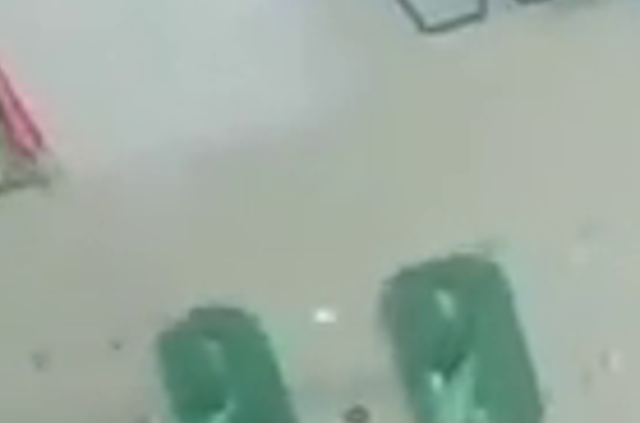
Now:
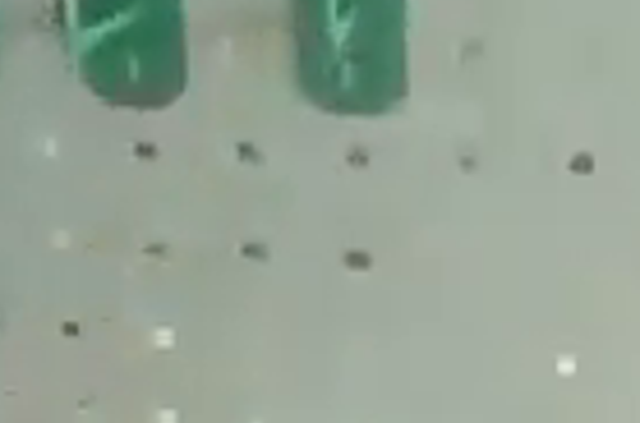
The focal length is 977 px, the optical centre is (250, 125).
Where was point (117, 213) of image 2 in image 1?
out of view
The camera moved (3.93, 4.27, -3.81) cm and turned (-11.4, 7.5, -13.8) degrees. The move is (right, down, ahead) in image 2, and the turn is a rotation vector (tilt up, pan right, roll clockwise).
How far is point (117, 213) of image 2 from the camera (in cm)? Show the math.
Match in image 1: out of view, so can't triangulate
Depth ≈ 24.3 cm
